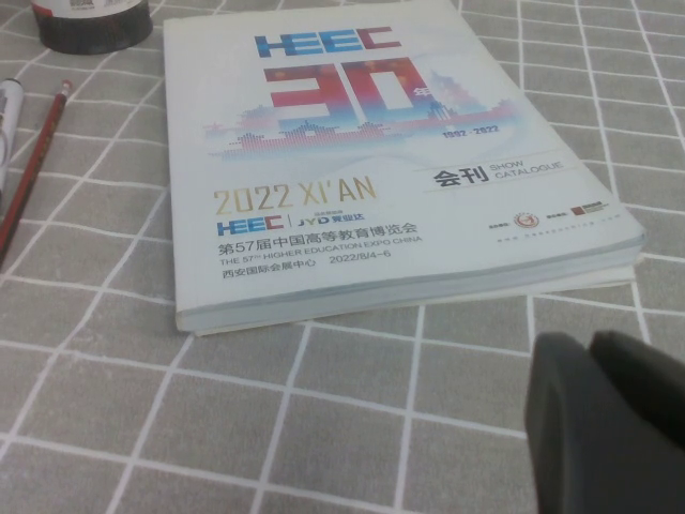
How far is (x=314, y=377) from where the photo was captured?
0.27m

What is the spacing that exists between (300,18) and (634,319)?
1.047 ft

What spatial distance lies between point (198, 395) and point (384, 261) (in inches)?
3.91

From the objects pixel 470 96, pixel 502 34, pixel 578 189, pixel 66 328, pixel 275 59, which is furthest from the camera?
pixel 502 34

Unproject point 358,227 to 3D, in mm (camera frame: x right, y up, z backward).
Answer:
(11, 17, -308)

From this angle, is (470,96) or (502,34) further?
(502,34)

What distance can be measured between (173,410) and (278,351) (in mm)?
49

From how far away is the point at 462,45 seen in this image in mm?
446

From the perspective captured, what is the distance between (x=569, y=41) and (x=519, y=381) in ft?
1.11

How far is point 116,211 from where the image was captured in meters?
0.34

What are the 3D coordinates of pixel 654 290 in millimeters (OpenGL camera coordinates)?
(150, -12, -305)

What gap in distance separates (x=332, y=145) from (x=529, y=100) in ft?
0.51

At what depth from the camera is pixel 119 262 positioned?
313 mm

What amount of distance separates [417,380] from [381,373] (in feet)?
0.05

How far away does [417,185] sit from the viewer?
33.3 cm

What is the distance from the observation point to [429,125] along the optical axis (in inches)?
14.74

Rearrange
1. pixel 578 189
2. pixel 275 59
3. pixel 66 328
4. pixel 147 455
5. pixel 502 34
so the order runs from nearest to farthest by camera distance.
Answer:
pixel 147 455 < pixel 66 328 < pixel 578 189 < pixel 275 59 < pixel 502 34

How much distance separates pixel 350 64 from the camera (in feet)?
1.41

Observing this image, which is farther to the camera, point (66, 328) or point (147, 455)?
point (66, 328)

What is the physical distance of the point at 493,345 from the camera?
278 mm

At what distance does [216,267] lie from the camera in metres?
0.29

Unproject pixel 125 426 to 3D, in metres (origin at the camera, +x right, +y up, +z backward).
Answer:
(-0.079, -0.062, -0.247)

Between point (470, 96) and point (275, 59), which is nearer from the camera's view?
point (470, 96)
